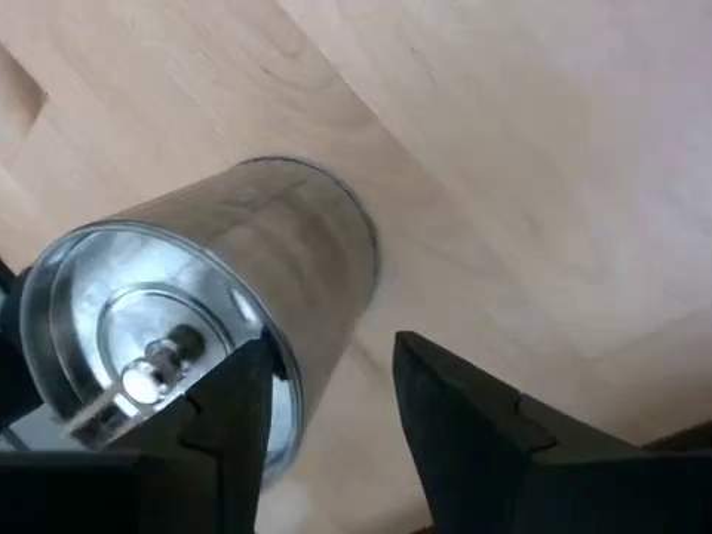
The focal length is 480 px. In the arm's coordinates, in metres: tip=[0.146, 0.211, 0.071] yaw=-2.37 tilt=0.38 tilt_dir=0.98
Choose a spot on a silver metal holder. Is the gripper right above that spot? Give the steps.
Silver metal holder: at (209, 321)
Where the gripper would land: (394, 234)
Gap right in the image: about -0.028 m
Gap up in the image: about 0.005 m (measured in the arm's xy plane; from this camera angle, the point appears below the landing spot)
Image right, in the arm's axes = (cos(yaw), sin(yaw)) = (cos(-2.37), sin(-2.37)) = (-0.717, -0.697)
Image up, in the arm's axes = (-sin(yaw), cos(yaw)) = (0.697, -0.717)
Move = gap right * image right + gap up * image up = -0.028 * (-0.717, -0.697) + 0.005 * (0.697, -0.717) = (0.024, 0.016) m
Goal = tip + move = (0.146, 0.211) + (0.024, 0.016) = (0.170, 0.227) m
Distance to move = sqrt(0.024^2 + 0.016^2) = 0.029 m
Lined up (within 0.02 m)? 0.029 >= 0.02, so no
